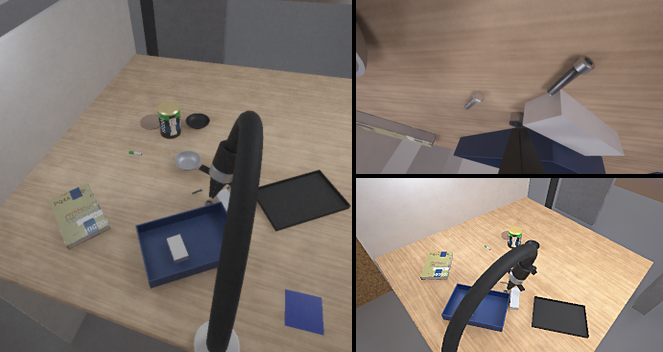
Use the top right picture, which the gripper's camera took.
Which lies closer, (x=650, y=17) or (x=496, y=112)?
(x=650, y=17)

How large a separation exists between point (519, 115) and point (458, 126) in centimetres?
14.1

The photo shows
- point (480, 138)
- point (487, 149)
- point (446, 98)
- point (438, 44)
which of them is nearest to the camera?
point (438, 44)

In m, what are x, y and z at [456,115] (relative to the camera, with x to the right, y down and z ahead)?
(-0.075, 0.040, 0.178)

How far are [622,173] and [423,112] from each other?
427mm

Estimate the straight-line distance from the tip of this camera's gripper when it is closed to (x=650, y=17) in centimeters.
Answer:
10.9

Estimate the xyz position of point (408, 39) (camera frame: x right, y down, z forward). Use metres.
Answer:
(-0.065, -0.031, 0.081)

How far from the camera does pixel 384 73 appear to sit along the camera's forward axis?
12.2cm

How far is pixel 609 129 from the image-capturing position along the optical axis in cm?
12.1

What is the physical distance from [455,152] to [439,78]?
22.2cm

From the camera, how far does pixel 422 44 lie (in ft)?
0.270

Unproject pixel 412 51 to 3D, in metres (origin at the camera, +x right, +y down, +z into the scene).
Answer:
(-0.070, -0.025, 0.090)

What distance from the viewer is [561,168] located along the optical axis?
244mm

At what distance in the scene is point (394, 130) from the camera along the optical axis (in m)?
0.283

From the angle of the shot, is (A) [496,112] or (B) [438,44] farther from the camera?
(A) [496,112]

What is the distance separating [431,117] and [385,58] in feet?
0.438

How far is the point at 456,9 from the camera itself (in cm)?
6.1

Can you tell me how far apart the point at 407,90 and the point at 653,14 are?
0.646 feet

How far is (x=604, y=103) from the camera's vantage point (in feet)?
0.316

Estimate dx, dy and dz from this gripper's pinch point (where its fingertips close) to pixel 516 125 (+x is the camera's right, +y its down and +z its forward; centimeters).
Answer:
(-0.1, 0.2, 2.2)

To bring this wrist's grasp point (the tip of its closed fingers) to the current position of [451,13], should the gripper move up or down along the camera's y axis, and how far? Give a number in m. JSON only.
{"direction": "up", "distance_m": 0.078}

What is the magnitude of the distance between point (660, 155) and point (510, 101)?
207 millimetres

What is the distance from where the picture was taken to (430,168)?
194.0cm

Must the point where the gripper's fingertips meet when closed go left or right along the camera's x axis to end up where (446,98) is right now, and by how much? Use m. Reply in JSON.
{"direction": "left", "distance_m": 0.080}

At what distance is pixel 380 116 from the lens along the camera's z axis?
0.275m

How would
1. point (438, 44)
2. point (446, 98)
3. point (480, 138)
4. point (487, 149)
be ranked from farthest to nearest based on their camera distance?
1. point (480, 138)
2. point (487, 149)
3. point (446, 98)
4. point (438, 44)
